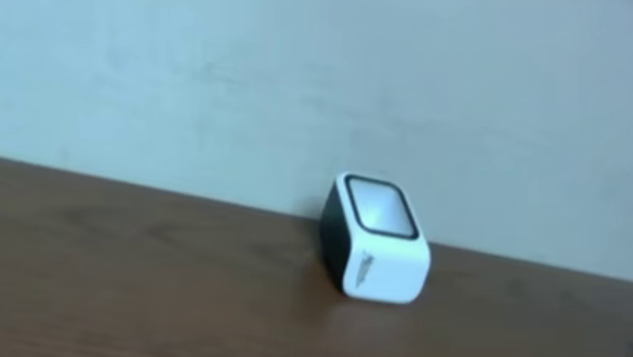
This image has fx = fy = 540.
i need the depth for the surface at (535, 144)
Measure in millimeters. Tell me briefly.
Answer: Roughly 728 mm.
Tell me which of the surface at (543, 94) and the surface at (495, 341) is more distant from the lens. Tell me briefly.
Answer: The surface at (543, 94).
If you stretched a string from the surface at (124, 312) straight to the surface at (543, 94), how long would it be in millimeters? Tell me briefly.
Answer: Close to 556 mm.
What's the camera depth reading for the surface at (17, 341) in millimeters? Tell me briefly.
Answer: Approximately 336 mm.
